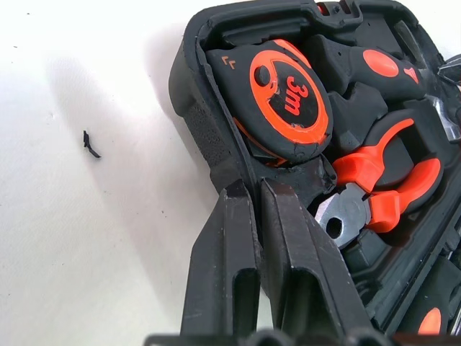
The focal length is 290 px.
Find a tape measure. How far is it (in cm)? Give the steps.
Position in the image: (276, 97)
Opposite edges: (249, 44), (306, 159)
Size in pixels = √((306 − 249)² + (159 − 44)²) = 128 px
Actual size ≈ 5.3 cm
Distance = focal length × actual size / size in pixels = 290 × 5.3 / 128 = 12.0 cm
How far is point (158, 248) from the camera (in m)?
0.110
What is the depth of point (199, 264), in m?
0.063
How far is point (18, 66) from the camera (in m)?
0.105
